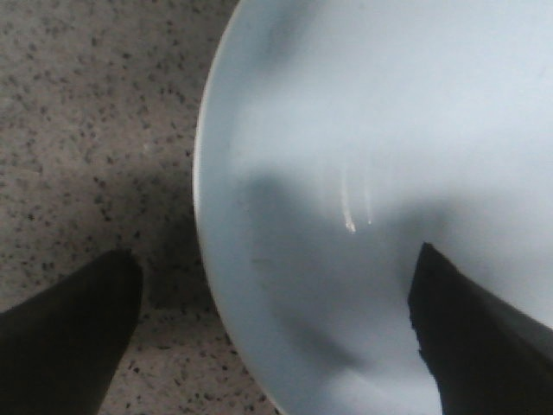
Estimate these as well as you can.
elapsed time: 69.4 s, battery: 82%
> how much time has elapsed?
69.4 s
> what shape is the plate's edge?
curved, looks round
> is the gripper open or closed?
it's open
> distance camera the plate @ (389, 130)
Give it in cm. Number only.
12.7
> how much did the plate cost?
can't tell from the photo
